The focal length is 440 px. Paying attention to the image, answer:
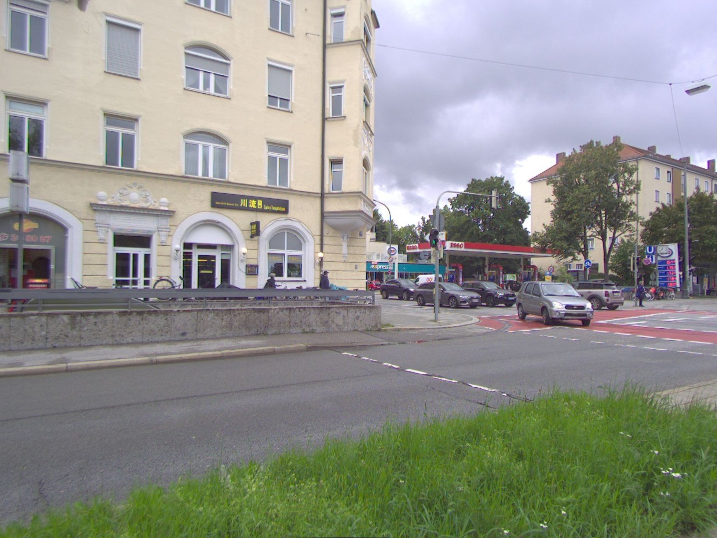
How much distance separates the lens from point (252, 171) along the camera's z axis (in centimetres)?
1960

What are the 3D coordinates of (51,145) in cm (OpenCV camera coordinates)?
(-1103, -425, 1565)

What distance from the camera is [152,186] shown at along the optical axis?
685 inches

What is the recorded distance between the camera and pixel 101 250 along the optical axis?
16444 mm

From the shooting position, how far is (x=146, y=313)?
9.68 meters

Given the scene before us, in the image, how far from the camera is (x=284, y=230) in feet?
67.5

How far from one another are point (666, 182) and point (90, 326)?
226 ft

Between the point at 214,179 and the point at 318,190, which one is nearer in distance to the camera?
the point at 214,179

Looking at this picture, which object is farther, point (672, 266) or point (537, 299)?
point (672, 266)

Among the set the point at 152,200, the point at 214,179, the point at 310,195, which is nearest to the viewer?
the point at 152,200

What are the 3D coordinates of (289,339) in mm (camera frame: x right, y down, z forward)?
(-1594, 1564, 10109)

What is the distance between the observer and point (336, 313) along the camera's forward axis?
40.3 ft

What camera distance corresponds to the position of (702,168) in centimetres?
6746

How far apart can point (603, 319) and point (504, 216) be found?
63.1 meters

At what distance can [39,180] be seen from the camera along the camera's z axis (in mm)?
15446

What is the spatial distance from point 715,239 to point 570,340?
43632 mm

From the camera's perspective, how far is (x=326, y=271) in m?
21.5

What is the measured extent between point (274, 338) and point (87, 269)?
10121 mm

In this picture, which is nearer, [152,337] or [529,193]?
[152,337]

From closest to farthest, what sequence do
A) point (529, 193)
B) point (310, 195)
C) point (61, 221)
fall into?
point (61, 221) → point (310, 195) → point (529, 193)

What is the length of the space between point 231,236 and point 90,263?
5.42m

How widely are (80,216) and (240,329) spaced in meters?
9.58

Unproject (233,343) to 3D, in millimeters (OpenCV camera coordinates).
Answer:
(-2711, 1548, 9476)
